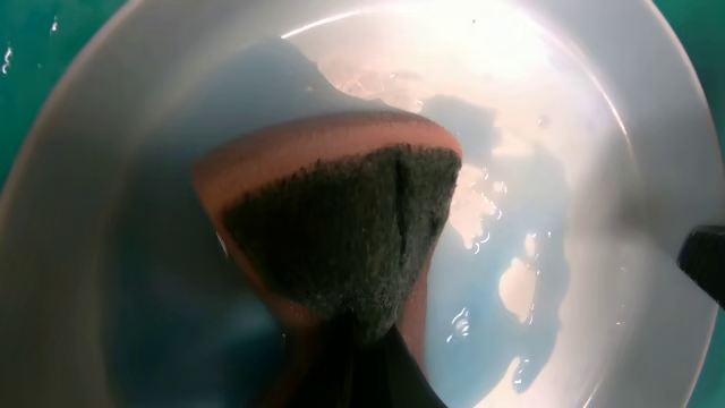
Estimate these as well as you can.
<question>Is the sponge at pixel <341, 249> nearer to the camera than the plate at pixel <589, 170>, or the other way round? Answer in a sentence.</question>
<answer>Comparing the plate at pixel <589, 170> with the sponge at pixel <341, 249>, the nearer to the camera is the sponge.</answer>
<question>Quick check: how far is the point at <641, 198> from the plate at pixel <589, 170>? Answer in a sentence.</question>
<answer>The vector from the point at <641, 198> to the plate at pixel <589, 170> has a length of 2.5 centimeters.</answer>
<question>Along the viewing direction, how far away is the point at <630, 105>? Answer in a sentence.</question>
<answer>The camera sees the point at <630, 105> at a depth of 11.6 centimeters.</answer>
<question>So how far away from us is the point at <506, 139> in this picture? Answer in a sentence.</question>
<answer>The camera depth at the point at <506, 139> is 10.6 centimeters.</answer>
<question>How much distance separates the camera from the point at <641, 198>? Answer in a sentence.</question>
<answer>The z-distance from the camera to the point at <641, 198> is 12.2 centimeters.</answer>
